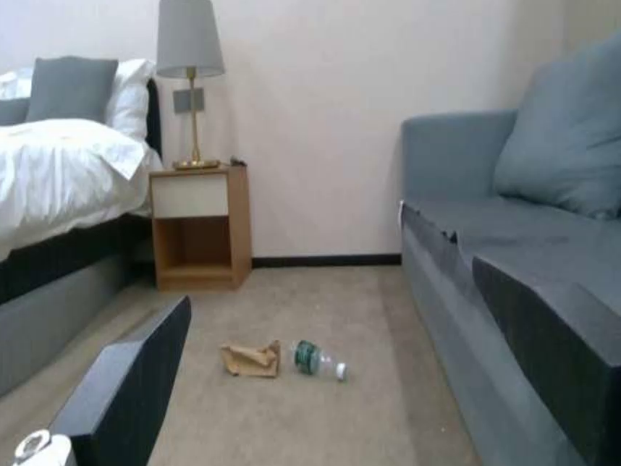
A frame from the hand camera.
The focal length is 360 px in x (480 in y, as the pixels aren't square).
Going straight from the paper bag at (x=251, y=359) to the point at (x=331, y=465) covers 38 centimeters.
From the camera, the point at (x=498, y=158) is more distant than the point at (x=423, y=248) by 46 centimeters.
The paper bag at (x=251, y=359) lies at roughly 102 centimeters from the camera.
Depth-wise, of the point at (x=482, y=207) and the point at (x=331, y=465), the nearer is the point at (x=331, y=465).
